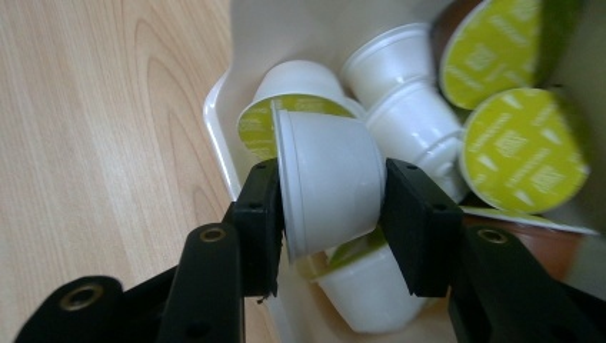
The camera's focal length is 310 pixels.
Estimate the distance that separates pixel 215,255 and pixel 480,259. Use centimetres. 5.3
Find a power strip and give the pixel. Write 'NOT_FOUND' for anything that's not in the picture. NOT_FOUND
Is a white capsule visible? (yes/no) Yes.
